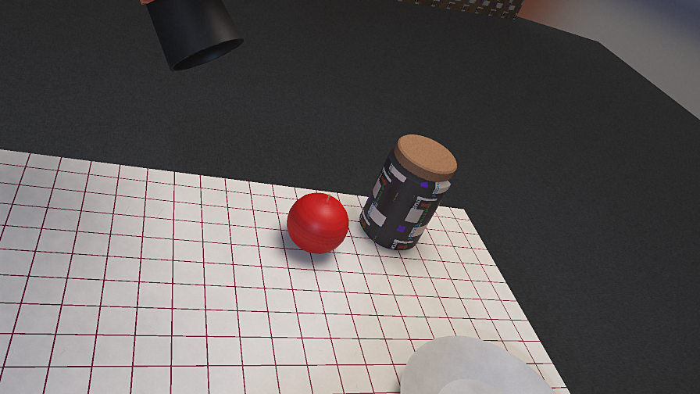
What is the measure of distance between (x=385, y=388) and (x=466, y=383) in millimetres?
87

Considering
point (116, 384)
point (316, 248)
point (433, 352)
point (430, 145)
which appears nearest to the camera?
point (116, 384)

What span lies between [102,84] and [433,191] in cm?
178.2

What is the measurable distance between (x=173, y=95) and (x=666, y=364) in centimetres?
206.6

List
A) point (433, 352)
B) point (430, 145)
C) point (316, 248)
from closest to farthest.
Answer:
point (433, 352)
point (316, 248)
point (430, 145)

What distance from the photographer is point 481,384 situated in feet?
1.737

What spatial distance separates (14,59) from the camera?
76.07 inches

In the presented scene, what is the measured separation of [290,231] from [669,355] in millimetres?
1878

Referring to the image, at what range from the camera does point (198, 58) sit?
50.2cm

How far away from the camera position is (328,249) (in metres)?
0.576

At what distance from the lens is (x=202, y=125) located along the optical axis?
6.622 ft

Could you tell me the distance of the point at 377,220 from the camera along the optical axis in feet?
2.067

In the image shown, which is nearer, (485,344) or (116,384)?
(116,384)

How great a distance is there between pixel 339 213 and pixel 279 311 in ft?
0.398

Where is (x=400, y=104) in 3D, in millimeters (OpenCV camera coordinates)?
(263, -483, 2792)

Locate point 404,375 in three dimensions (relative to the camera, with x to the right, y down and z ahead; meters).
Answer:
(0.049, 0.162, 0.485)

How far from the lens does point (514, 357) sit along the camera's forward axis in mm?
552

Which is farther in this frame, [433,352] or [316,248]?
[316,248]

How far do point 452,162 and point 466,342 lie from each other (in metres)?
0.196

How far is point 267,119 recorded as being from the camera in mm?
2211

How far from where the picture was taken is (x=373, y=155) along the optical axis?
2.282 metres

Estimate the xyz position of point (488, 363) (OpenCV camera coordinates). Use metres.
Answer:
(0.141, 0.169, 0.543)
